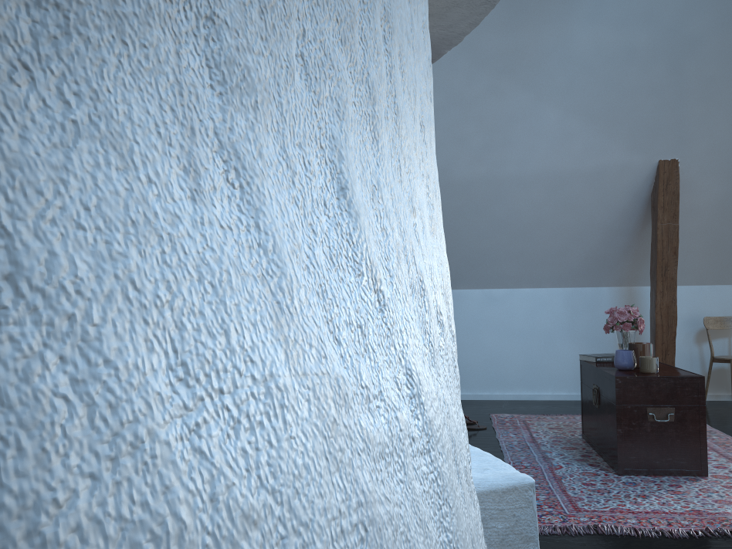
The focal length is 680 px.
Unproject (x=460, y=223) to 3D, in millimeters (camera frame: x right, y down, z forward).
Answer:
(760, -410, 5511)

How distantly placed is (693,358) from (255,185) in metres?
6.17

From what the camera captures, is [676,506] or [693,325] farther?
[693,325]

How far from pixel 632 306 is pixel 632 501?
1426mm

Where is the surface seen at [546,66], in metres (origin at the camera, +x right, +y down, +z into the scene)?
(1.22, -1.41, 4.65)

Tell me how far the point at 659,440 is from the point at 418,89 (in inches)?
132

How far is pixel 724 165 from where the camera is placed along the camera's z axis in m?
5.01

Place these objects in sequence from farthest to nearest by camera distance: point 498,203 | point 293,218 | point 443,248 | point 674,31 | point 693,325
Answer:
point 693,325, point 498,203, point 674,31, point 443,248, point 293,218

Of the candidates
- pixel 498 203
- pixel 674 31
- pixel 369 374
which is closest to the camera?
pixel 369 374

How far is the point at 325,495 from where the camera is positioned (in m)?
0.20

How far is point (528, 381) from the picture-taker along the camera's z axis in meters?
5.86

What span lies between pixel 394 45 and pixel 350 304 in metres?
0.22

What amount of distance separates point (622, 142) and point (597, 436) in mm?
2228

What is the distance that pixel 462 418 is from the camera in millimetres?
488

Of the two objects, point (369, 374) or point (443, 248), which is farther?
point (443, 248)

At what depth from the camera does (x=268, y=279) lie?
21 cm

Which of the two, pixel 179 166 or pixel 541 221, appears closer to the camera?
pixel 179 166

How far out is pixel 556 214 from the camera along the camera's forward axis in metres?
5.39

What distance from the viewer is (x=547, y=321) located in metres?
5.85

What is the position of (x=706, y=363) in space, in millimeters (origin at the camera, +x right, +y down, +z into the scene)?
(2820, 734, 5693)

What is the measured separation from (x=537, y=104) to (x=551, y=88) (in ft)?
0.48

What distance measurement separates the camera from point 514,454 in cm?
387

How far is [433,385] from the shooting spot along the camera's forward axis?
36cm
